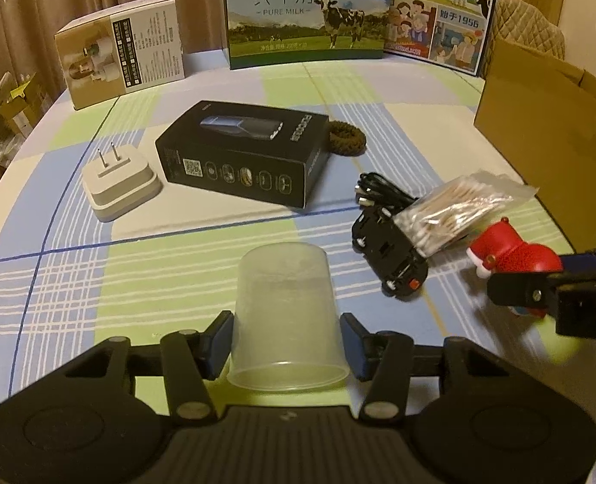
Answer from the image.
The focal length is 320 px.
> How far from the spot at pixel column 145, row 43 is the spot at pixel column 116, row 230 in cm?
30 centimetres
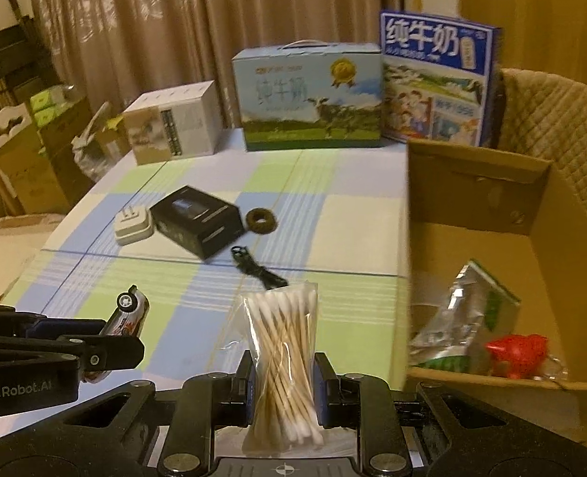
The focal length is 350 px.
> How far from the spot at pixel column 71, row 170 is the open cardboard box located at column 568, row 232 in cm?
149 centimetres
